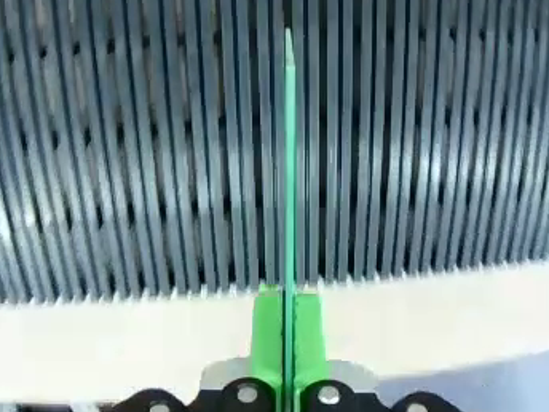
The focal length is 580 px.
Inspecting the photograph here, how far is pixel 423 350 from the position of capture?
0.361 metres

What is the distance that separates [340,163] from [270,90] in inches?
2.02

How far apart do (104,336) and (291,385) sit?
232mm

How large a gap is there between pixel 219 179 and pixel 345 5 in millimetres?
101

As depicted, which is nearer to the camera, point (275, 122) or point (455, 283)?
point (275, 122)

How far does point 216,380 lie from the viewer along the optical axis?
0.121 m

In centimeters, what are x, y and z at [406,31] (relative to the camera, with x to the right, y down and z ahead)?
(6.1, -8.1, 25.1)

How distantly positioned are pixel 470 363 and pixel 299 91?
0.783 feet

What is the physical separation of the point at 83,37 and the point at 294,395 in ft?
0.611

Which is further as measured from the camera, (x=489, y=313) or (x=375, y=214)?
(x=489, y=313)

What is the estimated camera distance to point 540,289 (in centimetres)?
35.2

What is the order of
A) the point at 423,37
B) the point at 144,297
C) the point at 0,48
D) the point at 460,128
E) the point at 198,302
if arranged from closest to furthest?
1. the point at 0,48
2. the point at 423,37
3. the point at 460,128
4. the point at 144,297
5. the point at 198,302

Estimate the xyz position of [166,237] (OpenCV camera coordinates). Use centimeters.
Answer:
(-5.5, 1.6, 28.6)

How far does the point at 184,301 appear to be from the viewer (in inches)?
12.61

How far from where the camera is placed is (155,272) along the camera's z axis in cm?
29.2

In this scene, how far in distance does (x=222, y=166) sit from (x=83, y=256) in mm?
86

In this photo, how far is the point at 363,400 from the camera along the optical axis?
11.2 centimetres

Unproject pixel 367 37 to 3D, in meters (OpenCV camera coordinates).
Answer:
(0.043, -0.076, 0.250)

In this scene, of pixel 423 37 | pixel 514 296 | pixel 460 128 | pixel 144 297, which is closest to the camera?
pixel 423 37

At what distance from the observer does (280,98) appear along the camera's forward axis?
25.7 cm

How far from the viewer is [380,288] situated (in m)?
0.333

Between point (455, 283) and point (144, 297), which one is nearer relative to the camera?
point (144, 297)

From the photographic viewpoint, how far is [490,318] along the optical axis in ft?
1.170
